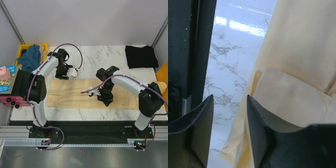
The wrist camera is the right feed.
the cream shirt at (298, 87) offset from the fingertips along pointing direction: 4.0 centimeters
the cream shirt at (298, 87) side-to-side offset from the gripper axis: right by 9.5 centimeters
